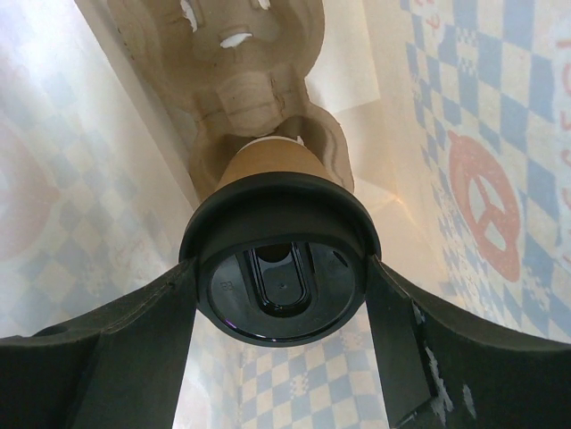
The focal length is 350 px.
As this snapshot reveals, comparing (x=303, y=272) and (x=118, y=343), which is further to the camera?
(x=303, y=272)

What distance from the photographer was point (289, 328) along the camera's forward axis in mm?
151

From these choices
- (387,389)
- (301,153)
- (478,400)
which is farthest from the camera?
(301,153)

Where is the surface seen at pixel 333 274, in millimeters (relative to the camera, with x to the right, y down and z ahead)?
(19, 22, 139)

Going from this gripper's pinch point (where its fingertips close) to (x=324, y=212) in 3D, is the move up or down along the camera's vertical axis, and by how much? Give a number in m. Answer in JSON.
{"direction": "up", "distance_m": 0.021}

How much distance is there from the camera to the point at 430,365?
76 millimetres

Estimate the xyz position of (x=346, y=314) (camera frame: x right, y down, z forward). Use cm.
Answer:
(2.6, 4.1, 14.9)

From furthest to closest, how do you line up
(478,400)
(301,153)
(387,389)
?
(301,153) → (387,389) → (478,400)

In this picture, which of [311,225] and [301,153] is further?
[301,153]

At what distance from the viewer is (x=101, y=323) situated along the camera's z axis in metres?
0.078

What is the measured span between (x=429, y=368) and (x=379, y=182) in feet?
0.738

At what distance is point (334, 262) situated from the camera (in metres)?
0.137

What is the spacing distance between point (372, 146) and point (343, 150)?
36mm

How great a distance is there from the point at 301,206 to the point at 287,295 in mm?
39

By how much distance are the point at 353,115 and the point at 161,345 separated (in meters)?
0.211

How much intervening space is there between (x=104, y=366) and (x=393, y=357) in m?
0.076

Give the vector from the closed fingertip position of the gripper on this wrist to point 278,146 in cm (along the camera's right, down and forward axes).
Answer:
(-0.2, -5.7, 3.5)

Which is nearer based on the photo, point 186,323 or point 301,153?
point 186,323

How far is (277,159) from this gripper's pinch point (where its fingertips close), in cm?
4.7

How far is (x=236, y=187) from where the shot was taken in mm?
136

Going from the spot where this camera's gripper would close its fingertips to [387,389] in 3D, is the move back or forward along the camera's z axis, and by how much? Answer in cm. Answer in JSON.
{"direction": "back", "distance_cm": 4.2}

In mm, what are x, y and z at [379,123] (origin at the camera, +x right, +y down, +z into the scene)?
(69, -69, 256)

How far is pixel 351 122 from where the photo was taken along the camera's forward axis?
26.0 centimetres

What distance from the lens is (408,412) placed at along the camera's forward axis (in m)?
0.089

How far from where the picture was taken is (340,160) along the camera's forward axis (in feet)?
0.809

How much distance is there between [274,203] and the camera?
0.133 meters
